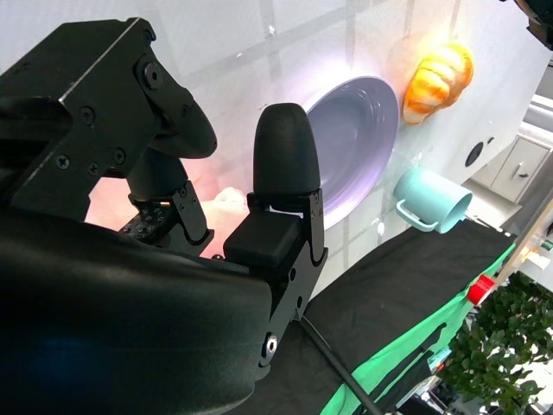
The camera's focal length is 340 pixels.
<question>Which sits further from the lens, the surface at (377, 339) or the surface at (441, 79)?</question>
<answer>The surface at (377, 339)</answer>
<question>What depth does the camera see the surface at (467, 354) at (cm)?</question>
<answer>Approximately 313.6 cm</answer>
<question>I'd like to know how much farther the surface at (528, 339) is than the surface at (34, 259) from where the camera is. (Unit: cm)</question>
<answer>Approximately 298.4 cm</answer>
